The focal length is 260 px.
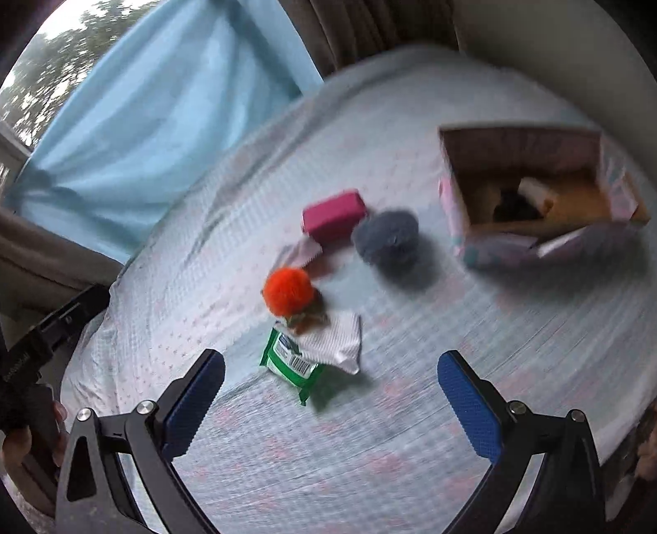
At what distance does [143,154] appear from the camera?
0.682 meters

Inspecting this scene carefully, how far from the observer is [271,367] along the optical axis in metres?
0.330

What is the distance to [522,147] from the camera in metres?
0.266

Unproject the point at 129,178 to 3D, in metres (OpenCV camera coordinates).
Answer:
(-0.755, -0.348, 0.703)

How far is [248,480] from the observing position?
278 millimetres

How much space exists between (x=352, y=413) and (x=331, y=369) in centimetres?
6.6

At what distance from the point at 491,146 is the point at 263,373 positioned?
1.575 ft

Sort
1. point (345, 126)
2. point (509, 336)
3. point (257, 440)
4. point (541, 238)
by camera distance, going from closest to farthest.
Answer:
1. point (541, 238)
2. point (509, 336)
3. point (257, 440)
4. point (345, 126)

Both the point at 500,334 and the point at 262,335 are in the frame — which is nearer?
the point at 500,334

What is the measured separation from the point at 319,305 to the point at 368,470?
0.241 metres

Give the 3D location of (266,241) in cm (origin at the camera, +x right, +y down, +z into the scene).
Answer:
(-11.4, -4.7, 45.5)

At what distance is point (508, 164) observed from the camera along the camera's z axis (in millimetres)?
299

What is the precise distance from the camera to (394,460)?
0.763 feet

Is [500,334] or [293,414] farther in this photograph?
[293,414]

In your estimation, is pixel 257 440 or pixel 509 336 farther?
pixel 257 440

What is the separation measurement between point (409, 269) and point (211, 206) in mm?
485

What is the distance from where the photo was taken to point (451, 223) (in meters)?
0.328

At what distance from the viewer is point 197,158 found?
0.810 metres

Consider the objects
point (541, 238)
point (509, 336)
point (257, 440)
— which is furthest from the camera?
point (257, 440)

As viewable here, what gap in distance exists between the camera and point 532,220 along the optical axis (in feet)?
0.873

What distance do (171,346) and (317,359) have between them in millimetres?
360

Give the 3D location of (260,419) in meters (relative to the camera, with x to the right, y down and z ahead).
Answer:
(-0.102, 0.226, 0.320)

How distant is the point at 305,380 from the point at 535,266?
0.340m
